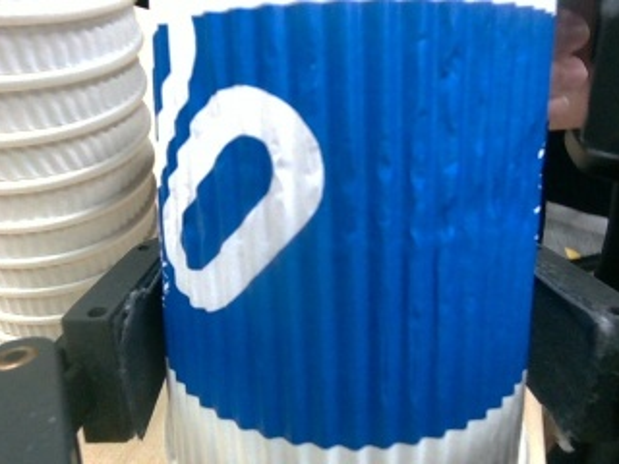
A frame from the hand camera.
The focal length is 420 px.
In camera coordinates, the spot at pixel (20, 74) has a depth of 9.8 centimeters.
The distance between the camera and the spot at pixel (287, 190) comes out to 4.9 centimeters.
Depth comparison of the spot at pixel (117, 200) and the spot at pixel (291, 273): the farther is the spot at pixel (117, 200).
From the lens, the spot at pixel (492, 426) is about 6.1 centimeters away.
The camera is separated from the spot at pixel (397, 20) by 4.4 centimeters.
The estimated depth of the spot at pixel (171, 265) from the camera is 6.1 centimeters.
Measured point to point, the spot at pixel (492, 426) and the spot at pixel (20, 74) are 12.2 centimeters apart.
